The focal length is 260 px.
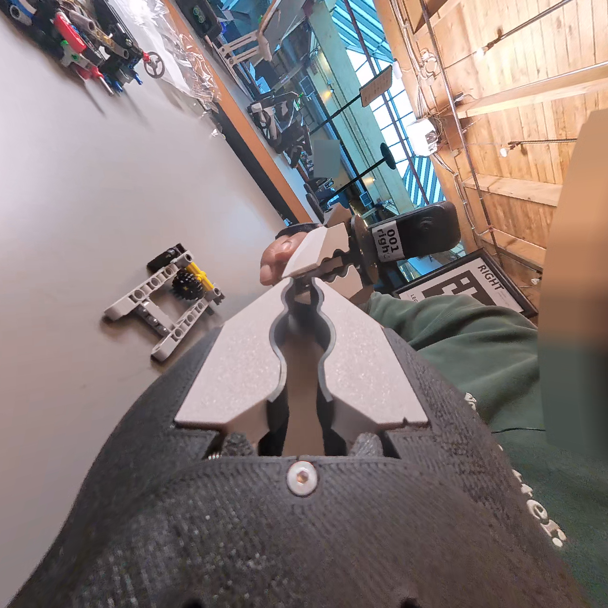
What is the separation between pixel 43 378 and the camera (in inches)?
4.03

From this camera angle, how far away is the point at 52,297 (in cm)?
12.0

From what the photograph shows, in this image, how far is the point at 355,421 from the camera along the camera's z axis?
6.7 cm

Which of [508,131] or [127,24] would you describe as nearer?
[127,24]

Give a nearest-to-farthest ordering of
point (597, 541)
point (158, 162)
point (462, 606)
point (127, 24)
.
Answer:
point (462, 606) → point (597, 541) → point (158, 162) → point (127, 24)

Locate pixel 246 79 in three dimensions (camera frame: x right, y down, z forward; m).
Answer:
(-1.008, -3.930, 4.474)

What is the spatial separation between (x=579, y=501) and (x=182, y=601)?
0.301 meters

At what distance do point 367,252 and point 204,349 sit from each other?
212mm

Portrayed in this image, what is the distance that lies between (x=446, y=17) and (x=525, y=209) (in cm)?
289.0

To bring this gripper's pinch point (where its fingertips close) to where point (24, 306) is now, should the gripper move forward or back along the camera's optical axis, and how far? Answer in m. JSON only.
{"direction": "back", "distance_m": 0.044}

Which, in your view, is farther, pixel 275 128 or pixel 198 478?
pixel 275 128

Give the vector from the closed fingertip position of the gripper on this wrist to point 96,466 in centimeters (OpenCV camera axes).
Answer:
(-4.5, 5.0, -9.7)

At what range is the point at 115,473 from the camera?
0.054 meters

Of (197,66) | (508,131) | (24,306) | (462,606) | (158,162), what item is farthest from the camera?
(508,131)

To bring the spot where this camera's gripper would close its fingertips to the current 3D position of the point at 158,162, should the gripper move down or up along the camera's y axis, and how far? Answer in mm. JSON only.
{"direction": "up", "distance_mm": 136}

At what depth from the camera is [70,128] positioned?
0.186 meters

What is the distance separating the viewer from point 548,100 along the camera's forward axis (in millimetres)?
2606

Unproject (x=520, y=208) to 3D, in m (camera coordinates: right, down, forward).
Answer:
(3.437, -1.514, 4.045)

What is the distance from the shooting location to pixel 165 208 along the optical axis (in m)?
0.238

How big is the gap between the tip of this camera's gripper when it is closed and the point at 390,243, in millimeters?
158

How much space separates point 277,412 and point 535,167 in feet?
16.774

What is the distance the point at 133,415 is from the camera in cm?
6.5

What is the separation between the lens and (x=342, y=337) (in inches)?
3.59

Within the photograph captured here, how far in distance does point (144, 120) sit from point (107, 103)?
55 mm

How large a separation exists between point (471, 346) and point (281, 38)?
53.04 inches

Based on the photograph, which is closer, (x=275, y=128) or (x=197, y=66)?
(x=197, y=66)

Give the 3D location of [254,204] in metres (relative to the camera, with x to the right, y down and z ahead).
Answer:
(-0.102, -0.206, 0.526)
